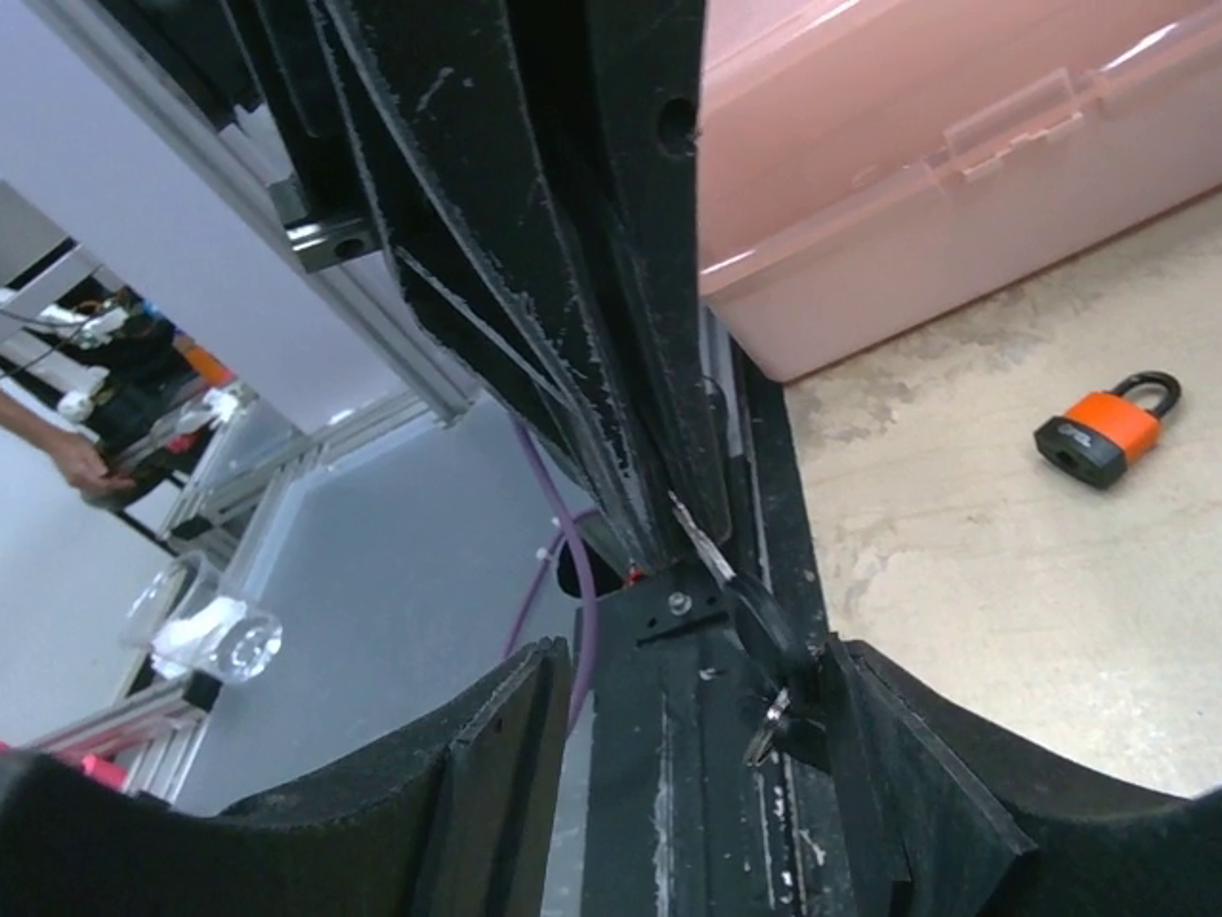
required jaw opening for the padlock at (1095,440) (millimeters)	42
